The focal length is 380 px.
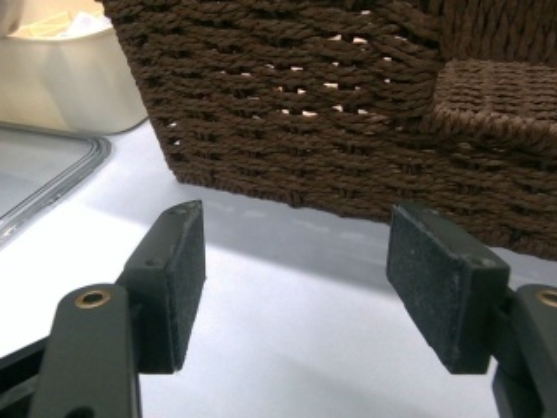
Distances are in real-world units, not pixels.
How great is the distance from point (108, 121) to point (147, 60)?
0.116m

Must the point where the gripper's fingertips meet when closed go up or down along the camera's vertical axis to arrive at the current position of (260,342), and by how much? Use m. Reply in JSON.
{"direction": "down", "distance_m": 0.045}

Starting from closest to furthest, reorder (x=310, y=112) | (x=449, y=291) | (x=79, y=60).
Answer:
(x=449, y=291) → (x=310, y=112) → (x=79, y=60)

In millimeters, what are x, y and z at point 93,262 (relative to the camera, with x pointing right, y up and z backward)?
(-94, -27, -189)

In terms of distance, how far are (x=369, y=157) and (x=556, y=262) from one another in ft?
0.292

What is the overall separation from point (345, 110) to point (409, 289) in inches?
3.67

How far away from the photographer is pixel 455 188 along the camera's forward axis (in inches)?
6.41

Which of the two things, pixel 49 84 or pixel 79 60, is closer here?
pixel 79 60

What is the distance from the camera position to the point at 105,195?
0.762 ft

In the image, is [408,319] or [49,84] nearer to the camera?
[408,319]

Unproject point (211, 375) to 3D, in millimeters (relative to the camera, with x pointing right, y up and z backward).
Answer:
(-25, -61, -138)

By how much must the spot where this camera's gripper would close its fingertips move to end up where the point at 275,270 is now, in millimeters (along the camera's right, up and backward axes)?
(-7, -22, -61)

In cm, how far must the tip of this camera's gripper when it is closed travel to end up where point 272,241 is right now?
7.7

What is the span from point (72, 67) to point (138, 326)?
0.825ft

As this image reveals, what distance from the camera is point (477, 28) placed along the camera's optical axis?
0.375 ft

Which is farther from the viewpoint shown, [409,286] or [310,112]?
[310,112]

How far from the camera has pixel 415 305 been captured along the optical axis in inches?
3.43

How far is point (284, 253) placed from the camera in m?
0.181

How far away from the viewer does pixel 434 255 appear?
0.078 m

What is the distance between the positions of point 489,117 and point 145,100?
163 millimetres

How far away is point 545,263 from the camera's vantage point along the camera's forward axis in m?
0.162

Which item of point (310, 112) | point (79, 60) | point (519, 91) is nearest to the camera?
point (310, 112)

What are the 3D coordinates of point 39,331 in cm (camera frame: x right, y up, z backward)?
(-10.4, -5.3, -15.9)

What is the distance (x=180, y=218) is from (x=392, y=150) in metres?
0.110

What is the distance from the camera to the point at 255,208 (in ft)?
0.686

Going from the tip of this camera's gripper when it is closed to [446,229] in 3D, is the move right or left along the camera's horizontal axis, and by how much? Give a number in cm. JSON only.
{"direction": "right", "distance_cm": 3.1}

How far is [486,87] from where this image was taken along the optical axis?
0.281 m
